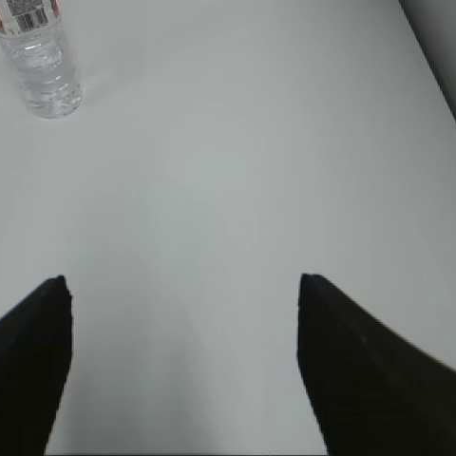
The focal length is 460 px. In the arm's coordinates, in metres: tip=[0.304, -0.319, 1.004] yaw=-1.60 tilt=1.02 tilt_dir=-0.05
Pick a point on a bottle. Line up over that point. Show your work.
Bottle: at (28, 26)
Where the gripper would land: (164, 445)
Offset right in the image ≈ -0.127 m
Offset up in the image ≈ 0.324 m
Image right, in the arm's axes = (cos(yaw), sin(yaw)) = (cos(-1.60), sin(-1.60)) = (-0.029, -1.000)
Image up, in the arm's axes = (-sin(yaw), cos(yaw)) = (1.000, -0.029)
Move = offset right × image right + offset up × image up = -0.127 × (-0.029, -1.000) + 0.324 × (1.000, -0.029) = (0.328, 0.118) m
New position = tip + move = (0.304, -0.319) + (0.328, 0.118) = (0.632, -0.201) m
Length of the move = √(0.328² + 0.118²) = 0.349 m
Lined up before moving (within 0.02 m)? 0.349 ≥ 0.02, so no
